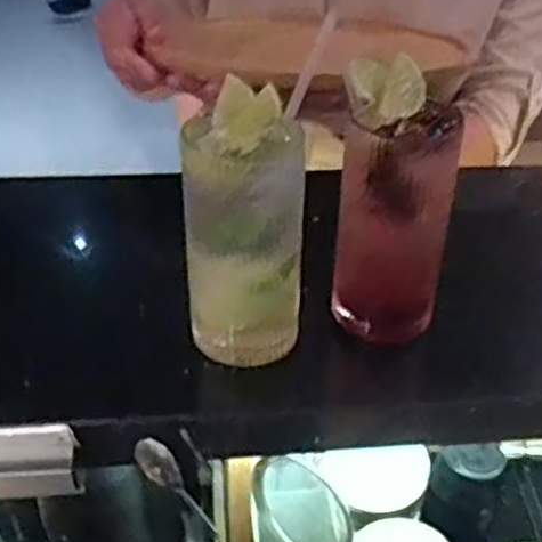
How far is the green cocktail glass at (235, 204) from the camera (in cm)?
48.6
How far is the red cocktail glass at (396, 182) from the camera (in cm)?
50.9
